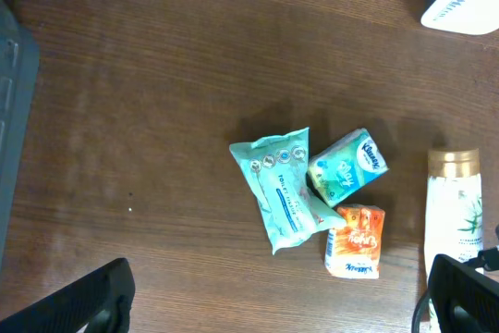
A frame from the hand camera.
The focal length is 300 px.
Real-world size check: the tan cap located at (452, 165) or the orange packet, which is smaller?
the tan cap

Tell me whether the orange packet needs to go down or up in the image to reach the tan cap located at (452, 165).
up

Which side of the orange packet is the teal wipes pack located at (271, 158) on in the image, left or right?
left

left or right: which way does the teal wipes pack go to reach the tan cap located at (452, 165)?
right

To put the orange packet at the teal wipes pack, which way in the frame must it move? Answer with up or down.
up

